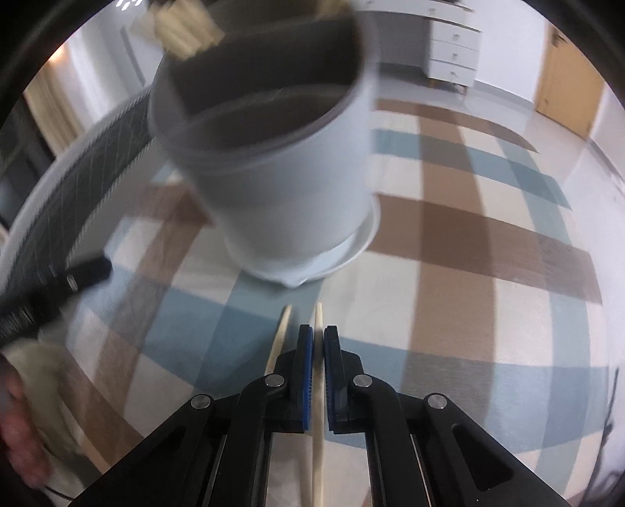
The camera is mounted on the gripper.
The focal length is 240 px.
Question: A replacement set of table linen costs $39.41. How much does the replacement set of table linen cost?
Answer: $39.41

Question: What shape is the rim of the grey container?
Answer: The rim of the container is round.

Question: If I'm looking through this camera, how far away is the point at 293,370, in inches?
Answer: Roughly 3.3 inches

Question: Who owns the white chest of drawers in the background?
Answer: The photo can't tell us who owns the white drawers.

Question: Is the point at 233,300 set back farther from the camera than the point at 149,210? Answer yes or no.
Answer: No

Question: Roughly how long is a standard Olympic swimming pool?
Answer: A standard Olympic swimming pool is 50 metres long.

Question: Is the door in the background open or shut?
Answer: Shut

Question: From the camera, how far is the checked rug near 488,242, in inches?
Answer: Roughly 6.3 inches

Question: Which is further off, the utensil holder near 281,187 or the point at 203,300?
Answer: The point at 203,300

